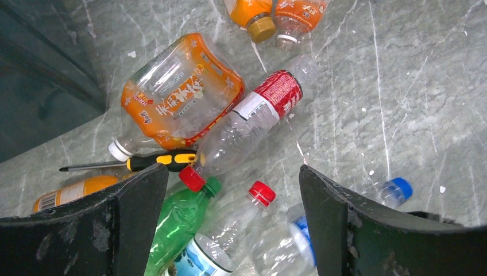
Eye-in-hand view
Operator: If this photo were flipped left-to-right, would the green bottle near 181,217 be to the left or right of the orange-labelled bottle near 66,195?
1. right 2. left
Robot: 2.
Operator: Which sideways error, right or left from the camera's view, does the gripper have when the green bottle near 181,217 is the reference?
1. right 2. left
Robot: 1.
